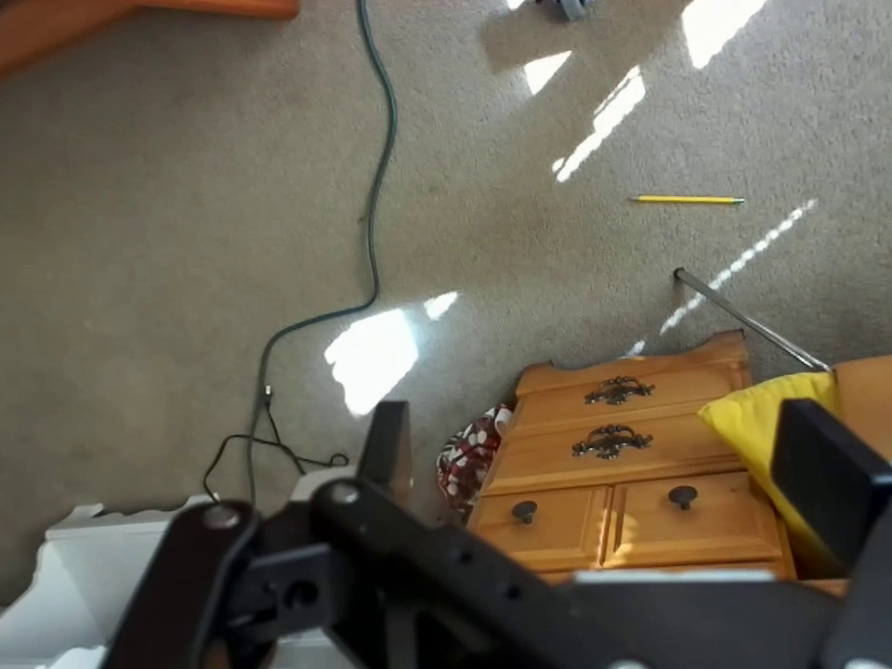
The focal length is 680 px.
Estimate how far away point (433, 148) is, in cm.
111.7
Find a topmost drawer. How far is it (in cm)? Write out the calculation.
Pixel: (627, 388)
Edges: (518, 405), (745, 366)
Size in the image = √((745 - 518)² + (405 - 366)²) = 230 px
Actual size ≈ 34.5 cm
Distance from the camera = focal length × actual size / size in the image = 680 × 34.5 / 230 = 102.0 cm
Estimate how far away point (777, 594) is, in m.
0.094
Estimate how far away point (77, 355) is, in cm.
157.1
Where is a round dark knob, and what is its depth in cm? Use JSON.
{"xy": [681, 495], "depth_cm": 75.3}
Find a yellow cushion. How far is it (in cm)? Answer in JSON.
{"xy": [739, 414], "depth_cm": 71.0}
